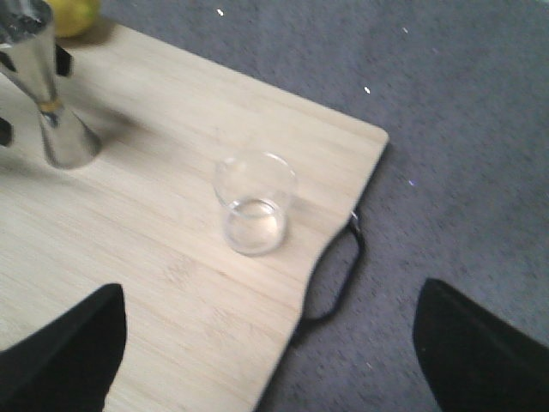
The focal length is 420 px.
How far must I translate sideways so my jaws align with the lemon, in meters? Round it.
0.17 to the left
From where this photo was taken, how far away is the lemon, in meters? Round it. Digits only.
0.36
